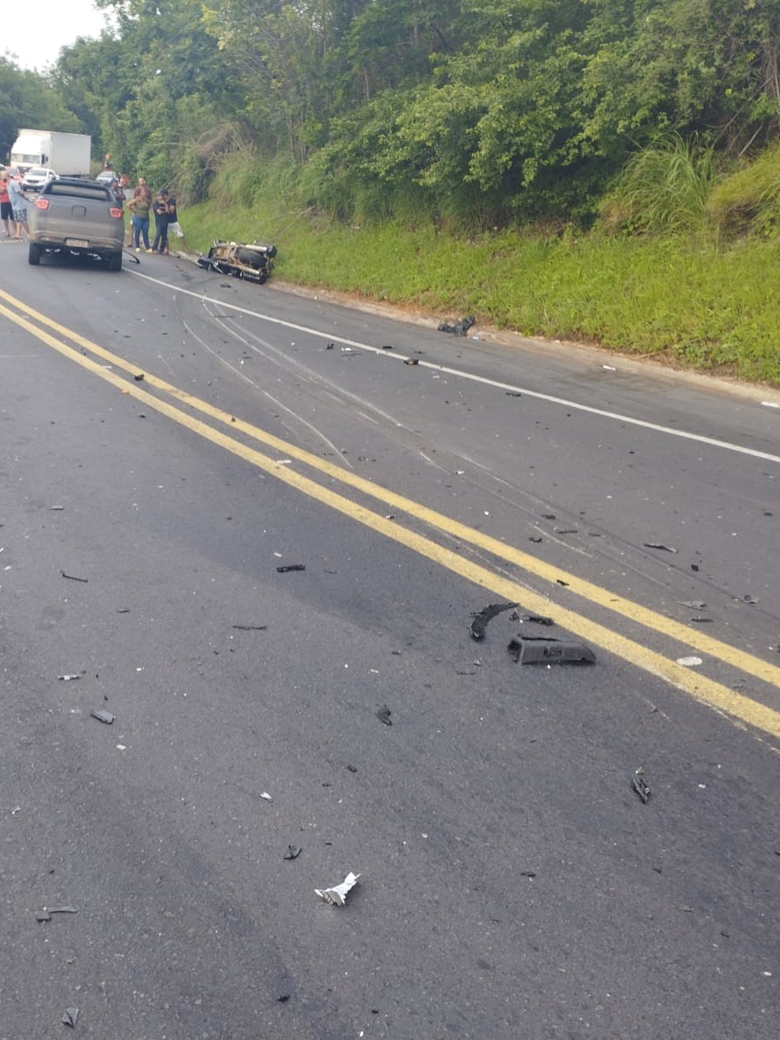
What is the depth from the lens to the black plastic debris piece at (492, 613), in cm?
539.8
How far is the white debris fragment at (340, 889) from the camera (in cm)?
336.7
